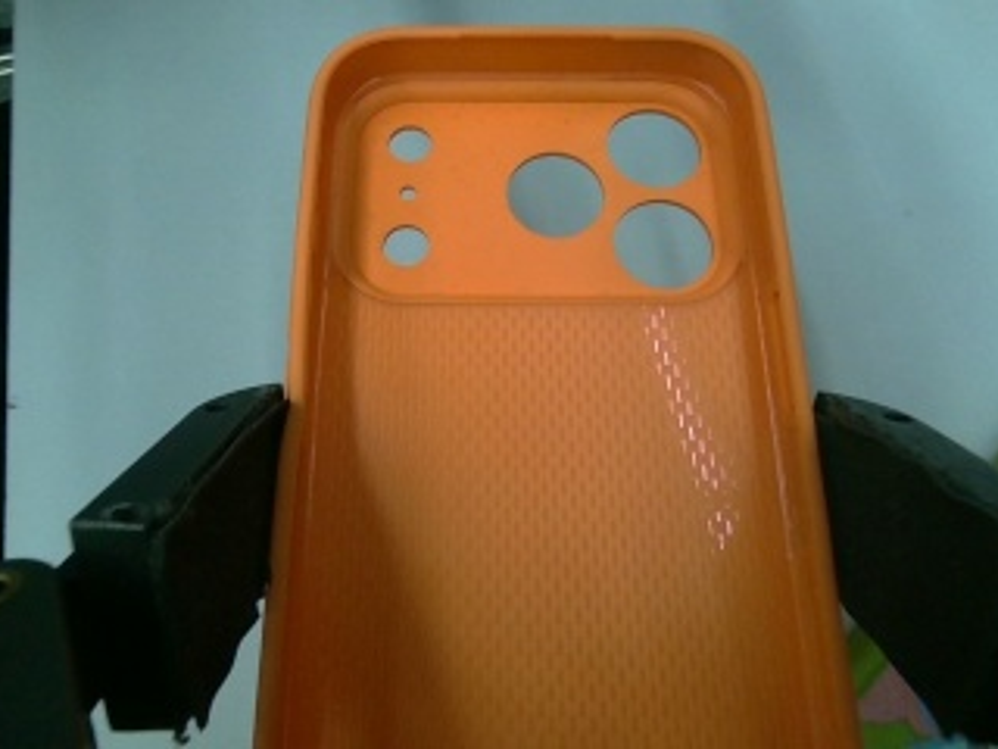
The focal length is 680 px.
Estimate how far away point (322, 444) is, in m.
0.089
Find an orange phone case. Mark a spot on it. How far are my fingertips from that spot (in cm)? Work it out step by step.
Where the fingertips would meet: at (530, 414), depth ≈ 11.2 cm
Orange phone case: at (553, 585), depth ≈ 8.3 cm
Forward = object depth − fingertip depth = 8.3 − 11.2 = -2.9 cm
Right of the fingertips ≈ 0.1 cm
Down from the fingertips ≈ 1.9 cm
Total distance = √(forward² + right² + down²) = √((-2.9)² + 0.1² + 1.9²) = 3.5 cm
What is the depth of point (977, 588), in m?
0.061
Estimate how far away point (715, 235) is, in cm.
9.9
